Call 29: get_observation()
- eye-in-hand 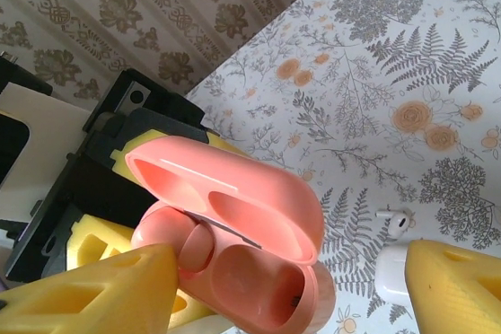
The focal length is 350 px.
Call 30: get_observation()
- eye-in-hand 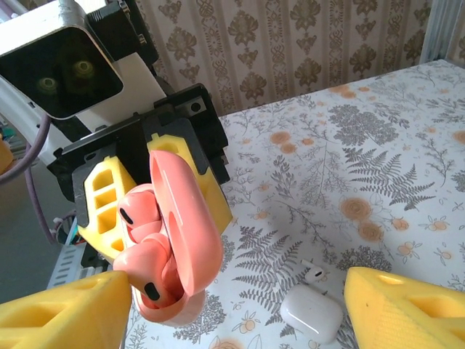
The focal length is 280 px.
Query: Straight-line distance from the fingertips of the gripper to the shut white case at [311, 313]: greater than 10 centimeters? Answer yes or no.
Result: yes
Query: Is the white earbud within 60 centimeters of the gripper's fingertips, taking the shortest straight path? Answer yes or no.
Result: yes
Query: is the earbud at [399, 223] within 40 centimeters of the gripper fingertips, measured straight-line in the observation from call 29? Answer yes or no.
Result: yes
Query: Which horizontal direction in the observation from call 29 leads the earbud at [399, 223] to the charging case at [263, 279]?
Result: left
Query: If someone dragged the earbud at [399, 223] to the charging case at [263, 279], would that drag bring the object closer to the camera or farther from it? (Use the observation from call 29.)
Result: closer
